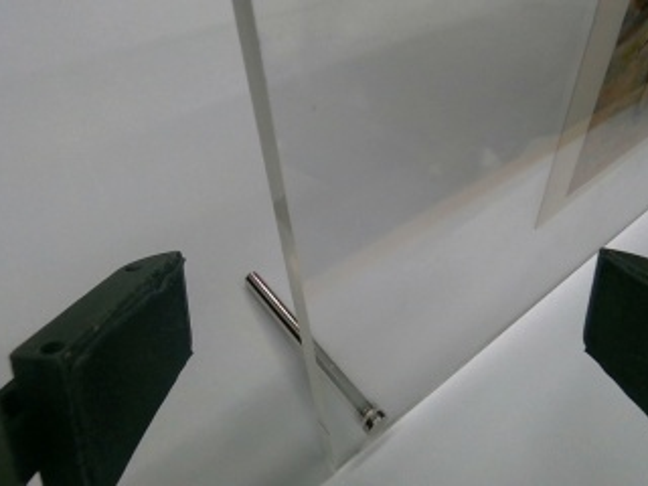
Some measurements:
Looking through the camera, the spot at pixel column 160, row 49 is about 9.7in away.
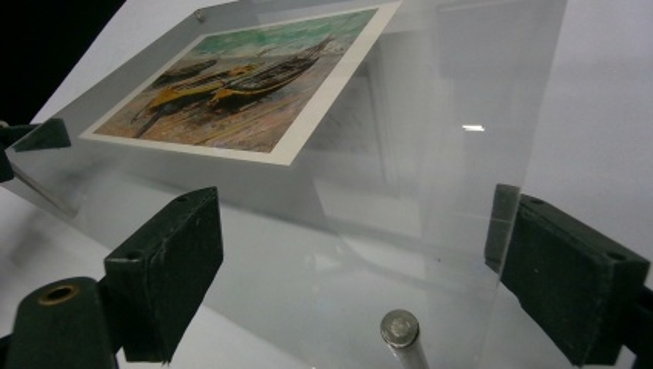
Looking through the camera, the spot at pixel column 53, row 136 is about 10.7in away.
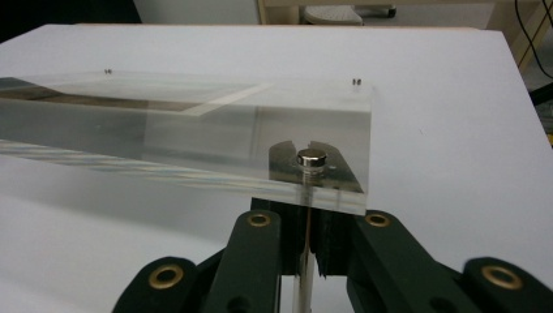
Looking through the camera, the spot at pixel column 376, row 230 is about 2.7in away.
